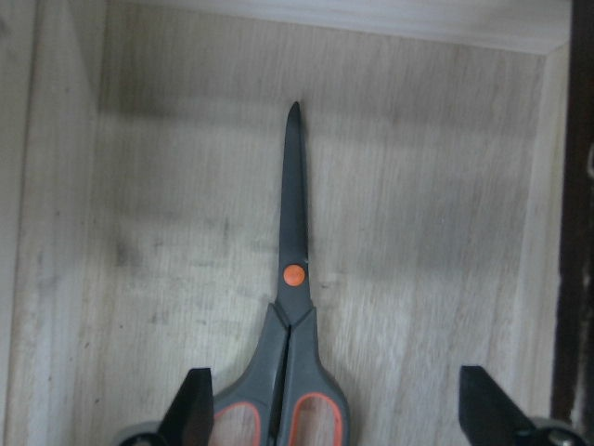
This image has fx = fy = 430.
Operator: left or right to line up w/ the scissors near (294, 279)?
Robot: left
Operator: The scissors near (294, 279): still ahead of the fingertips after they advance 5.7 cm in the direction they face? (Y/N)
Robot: N
